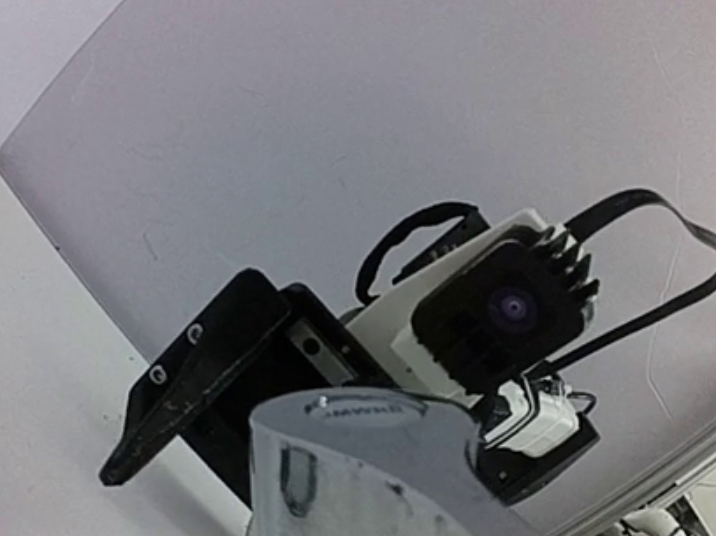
the silver faucet at (410,533) vs the spot at (245,6) farther	The spot at (245,6)
the spot at (437,450) vs the spot at (683,153) farther	The spot at (683,153)
the spot at (185,44) camera depth	78.2 cm
estimated depth of the spot at (683,352)	76.2 cm
camera range to the spot at (678,229)	73.4 cm
